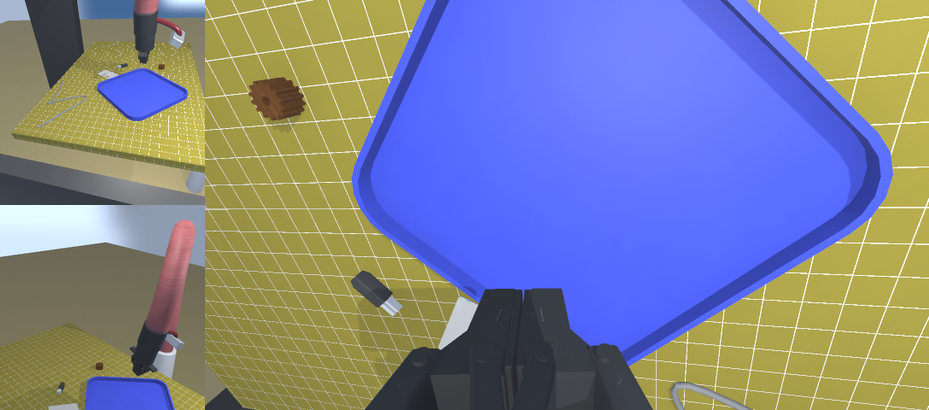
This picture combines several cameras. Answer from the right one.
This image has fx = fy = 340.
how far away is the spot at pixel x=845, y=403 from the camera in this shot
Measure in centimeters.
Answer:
about 27.0 cm
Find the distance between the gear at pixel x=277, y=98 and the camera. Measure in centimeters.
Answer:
about 23.2 cm
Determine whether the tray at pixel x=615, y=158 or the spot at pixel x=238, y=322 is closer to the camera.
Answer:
the tray at pixel x=615, y=158
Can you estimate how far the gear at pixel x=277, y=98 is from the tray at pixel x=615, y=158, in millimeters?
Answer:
about 231 mm
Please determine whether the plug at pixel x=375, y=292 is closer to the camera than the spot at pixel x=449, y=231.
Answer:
nope
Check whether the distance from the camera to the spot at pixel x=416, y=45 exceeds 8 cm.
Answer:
yep
